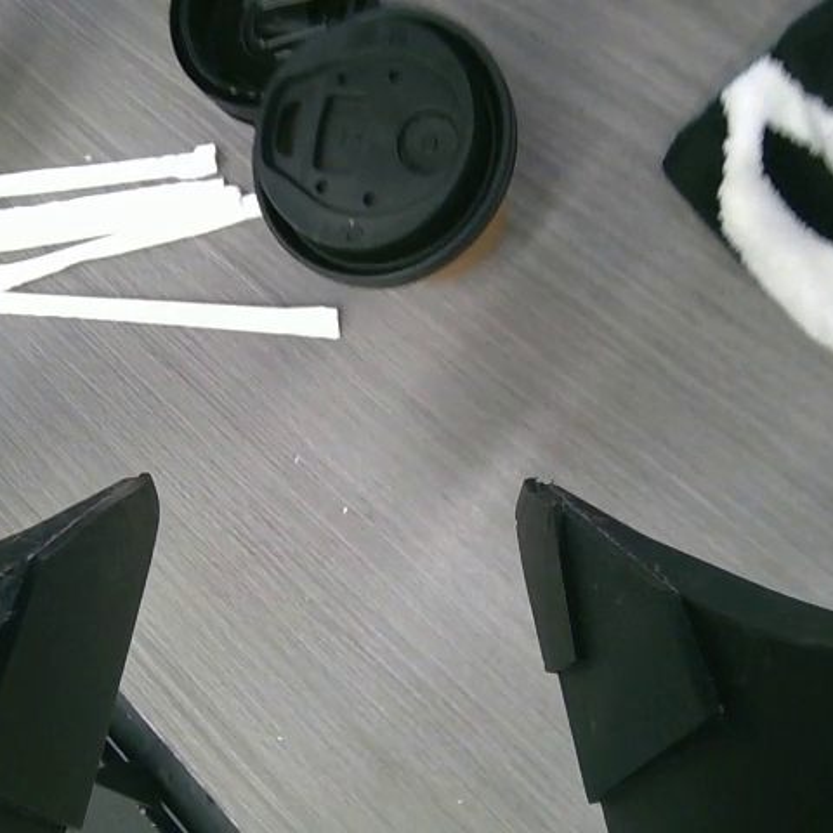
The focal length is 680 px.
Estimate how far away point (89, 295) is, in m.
0.374
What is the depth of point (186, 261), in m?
0.352
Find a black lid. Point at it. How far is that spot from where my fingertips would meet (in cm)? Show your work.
Where the fingertips would meet: pixel (336, 498), depth: about 14.9 cm
Black lid: pixel (387, 122), depth: about 20.7 cm
Forward = object depth - fingertip depth = 20.7 - 14.9 = 5.8 cm
Right of the fingertips: about 1.4 cm
Down from the fingertips: about -10.8 cm
Distance = sqrt(forward^2 + right^2 + down^2) = sqrt(5.8^2 + 1.4^2 + (-10.8)^2) = 12.3 cm
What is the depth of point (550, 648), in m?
0.132
